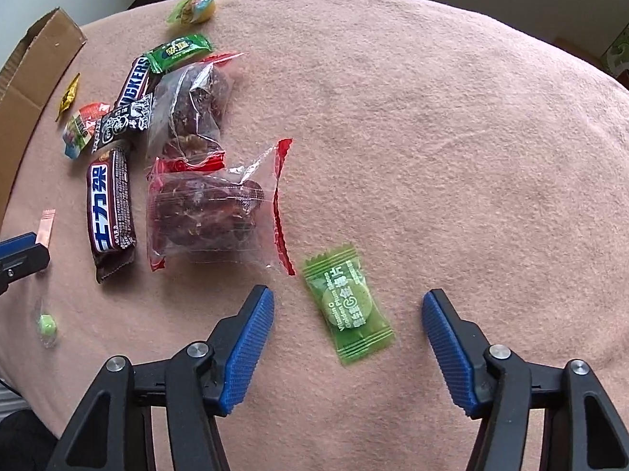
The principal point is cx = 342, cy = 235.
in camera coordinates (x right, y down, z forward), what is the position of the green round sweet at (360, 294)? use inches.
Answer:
(0.3, 1.3, 4.8)
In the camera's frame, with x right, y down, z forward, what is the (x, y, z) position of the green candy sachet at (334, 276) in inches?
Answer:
(-0.2, 1.0, 4.9)
